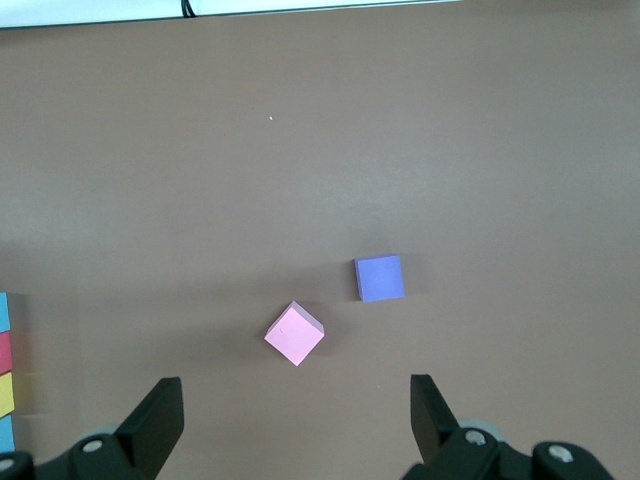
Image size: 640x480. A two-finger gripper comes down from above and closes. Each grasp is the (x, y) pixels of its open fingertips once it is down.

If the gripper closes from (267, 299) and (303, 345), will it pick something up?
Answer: No

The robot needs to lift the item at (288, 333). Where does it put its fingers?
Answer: [[274, 312], [316, 348]]

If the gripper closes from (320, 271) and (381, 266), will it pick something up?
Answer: No

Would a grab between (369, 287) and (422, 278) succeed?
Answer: No

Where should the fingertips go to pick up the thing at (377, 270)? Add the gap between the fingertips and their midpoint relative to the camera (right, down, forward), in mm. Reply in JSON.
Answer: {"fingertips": [[350, 279], [404, 272]], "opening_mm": 80, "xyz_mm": [81, 51, 572]}

